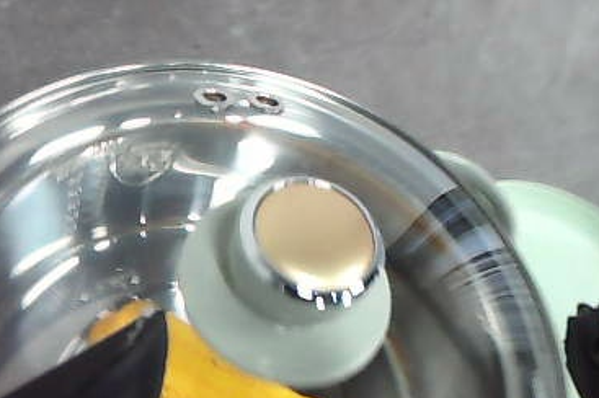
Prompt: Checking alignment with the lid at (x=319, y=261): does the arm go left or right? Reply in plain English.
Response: Compared with the jaws, the lid at (x=319, y=261) is off to the left.

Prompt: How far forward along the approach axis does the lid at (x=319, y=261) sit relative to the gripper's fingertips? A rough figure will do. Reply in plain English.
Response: Along where the gripper points, the separation between its tips and the lid at (x=319, y=261) is 8 centimeters.

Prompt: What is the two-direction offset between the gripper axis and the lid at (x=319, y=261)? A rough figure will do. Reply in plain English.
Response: The sideways and vertical offset from the gripper's axis to the lid at (x=319, y=261) is 1 centimeter left and 3 centimeters down.

